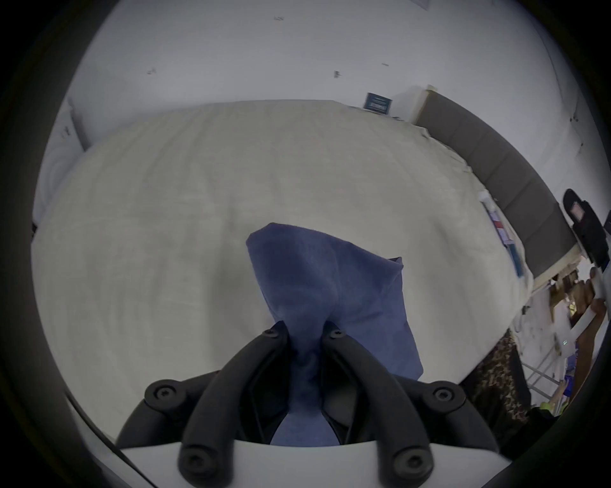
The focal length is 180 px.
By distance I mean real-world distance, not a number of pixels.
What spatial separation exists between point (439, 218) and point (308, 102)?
78.3 cm

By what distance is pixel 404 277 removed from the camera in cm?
26.6

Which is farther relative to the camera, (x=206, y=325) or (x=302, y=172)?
(x=302, y=172)

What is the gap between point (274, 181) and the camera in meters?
0.321

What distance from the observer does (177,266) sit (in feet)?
0.690

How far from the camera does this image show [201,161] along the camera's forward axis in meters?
0.327

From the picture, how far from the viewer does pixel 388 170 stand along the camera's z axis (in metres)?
0.424

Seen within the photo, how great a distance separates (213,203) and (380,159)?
1.444 feet

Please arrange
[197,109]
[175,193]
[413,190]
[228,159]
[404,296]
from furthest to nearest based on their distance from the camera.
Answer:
[197,109], [413,190], [228,159], [175,193], [404,296]

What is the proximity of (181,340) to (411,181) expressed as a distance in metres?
0.585

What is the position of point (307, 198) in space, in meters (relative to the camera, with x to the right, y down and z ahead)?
(0.003, -0.082, 0.313)

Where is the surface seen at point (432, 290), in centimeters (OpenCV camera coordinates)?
(22.2, 8.1, 26.0)

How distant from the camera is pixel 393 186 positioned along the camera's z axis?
38.8 centimetres

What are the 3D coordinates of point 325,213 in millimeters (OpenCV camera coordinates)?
(33, -52, 302)

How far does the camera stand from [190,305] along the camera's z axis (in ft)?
0.623

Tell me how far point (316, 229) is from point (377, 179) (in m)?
0.228

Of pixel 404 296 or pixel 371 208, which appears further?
pixel 371 208

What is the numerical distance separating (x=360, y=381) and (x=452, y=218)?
51.5 cm

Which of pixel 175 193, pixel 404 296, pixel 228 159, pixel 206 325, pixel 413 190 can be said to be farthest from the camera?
pixel 413 190

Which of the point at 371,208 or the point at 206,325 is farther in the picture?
the point at 371,208

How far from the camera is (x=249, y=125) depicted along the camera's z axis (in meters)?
0.453

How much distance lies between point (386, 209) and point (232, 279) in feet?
1.014

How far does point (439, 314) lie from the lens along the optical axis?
0.779 ft
